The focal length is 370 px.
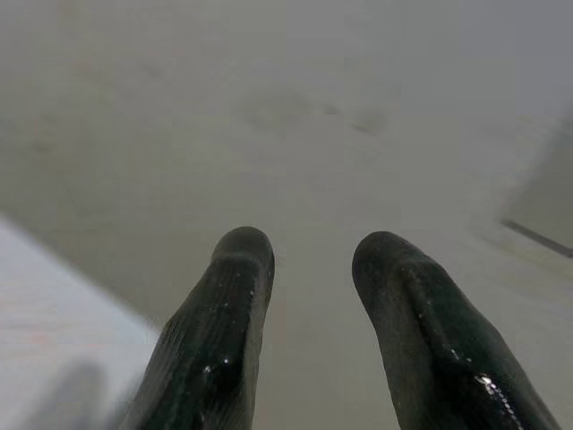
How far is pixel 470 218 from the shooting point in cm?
31.5

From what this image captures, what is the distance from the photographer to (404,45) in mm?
304

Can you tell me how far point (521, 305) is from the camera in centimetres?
31.4

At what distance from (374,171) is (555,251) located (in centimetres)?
16.0

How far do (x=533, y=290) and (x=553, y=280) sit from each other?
0.017 metres

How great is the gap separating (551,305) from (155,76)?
1.433ft

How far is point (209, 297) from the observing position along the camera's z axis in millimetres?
65

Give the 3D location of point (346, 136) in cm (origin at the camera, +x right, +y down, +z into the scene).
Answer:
(5.2, -7.1, 33.6)

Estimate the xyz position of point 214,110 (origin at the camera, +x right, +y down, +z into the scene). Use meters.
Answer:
(-0.078, -0.106, 0.376)

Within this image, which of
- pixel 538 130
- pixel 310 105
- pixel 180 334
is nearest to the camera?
pixel 180 334

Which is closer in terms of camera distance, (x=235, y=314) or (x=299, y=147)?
(x=235, y=314)

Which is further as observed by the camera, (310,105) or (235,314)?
(310,105)

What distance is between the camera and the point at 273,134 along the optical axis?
1.181 ft

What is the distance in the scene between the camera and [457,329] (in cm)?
6.2

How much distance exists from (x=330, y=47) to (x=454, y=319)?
12.15 inches

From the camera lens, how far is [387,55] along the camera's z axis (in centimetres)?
30.9

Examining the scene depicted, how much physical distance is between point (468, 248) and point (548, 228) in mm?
61

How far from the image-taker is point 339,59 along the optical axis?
32.3 cm

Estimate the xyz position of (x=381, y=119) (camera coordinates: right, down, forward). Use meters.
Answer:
(0.082, -0.083, 0.323)

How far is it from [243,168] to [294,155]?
0.057m

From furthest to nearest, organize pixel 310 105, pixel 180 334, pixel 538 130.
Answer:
pixel 310 105, pixel 538 130, pixel 180 334

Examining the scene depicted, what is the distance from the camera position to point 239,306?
64 mm

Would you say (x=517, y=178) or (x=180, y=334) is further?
(x=517, y=178)
